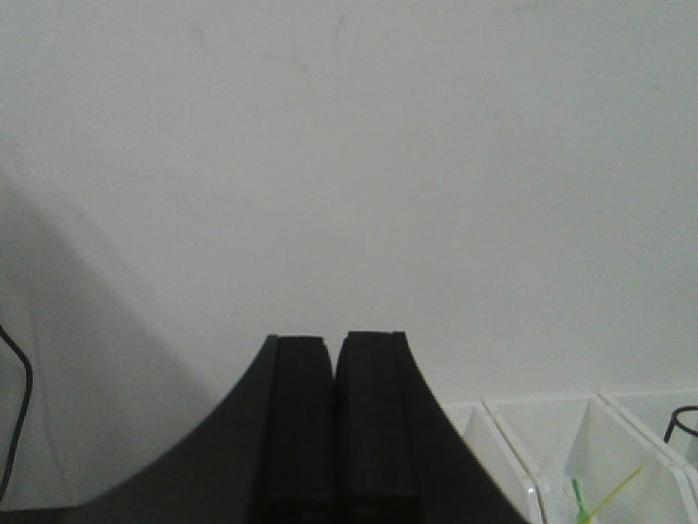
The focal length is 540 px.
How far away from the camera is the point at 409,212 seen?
695 millimetres

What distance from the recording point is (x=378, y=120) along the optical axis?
67.4cm

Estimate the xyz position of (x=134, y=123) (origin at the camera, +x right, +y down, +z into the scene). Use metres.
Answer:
(-0.251, -0.145, 0.662)

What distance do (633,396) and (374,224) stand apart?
17.01 inches

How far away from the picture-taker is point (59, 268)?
0.683m

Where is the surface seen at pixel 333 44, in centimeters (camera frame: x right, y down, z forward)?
(-0.8, -24.0, 65.5)

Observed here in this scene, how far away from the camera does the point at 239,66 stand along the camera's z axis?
654mm

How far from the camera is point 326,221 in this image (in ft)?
2.270

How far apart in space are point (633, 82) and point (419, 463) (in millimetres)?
735

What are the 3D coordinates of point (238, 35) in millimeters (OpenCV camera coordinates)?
(-122, -248, 650)

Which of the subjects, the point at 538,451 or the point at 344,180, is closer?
the point at 344,180

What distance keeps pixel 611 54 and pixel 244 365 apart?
0.608 meters

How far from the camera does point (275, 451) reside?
0.082 meters

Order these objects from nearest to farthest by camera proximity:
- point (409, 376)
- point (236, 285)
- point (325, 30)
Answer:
point (409, 376)
point (325, 30)
point (236, 285)

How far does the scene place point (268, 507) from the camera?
0.073 metres

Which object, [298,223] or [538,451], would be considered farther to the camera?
[538,451]

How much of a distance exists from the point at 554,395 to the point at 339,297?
32.6 cm

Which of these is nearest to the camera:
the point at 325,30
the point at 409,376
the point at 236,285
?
the point at 409,376

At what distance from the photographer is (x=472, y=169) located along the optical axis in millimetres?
689

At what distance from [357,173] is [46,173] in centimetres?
38.2

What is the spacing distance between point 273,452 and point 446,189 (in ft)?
2.086

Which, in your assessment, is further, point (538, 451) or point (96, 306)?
point (538, 451)

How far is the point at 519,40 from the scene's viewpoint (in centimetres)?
66.3
